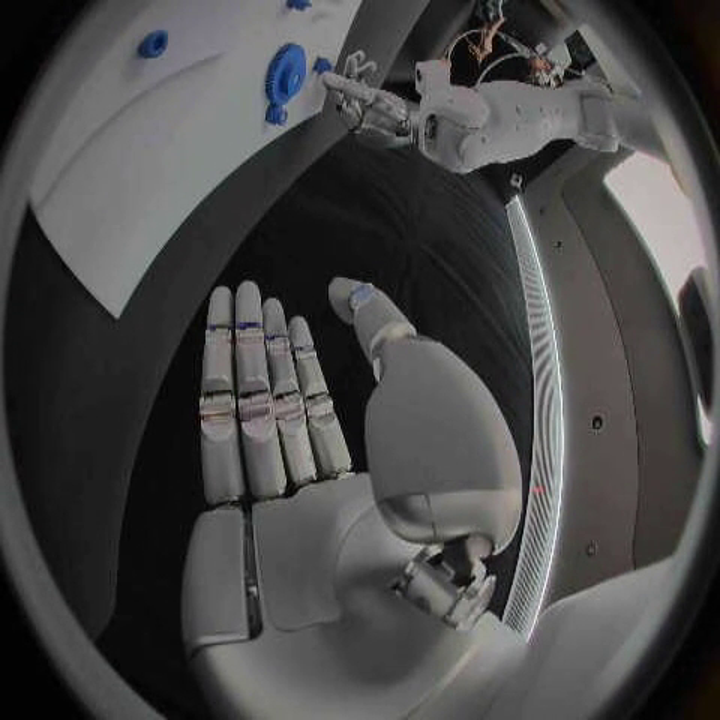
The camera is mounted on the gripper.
What distance separates the point at (188, 303) from the camera? No need to be exact.
=> 8 in
How far away from the viewer does the point at (212, 263) sit? No need to be exact.
=> 9 in
Looking at this photo, what's the depth of the point at (171, 347)? No need to be exact.
=> 8 in
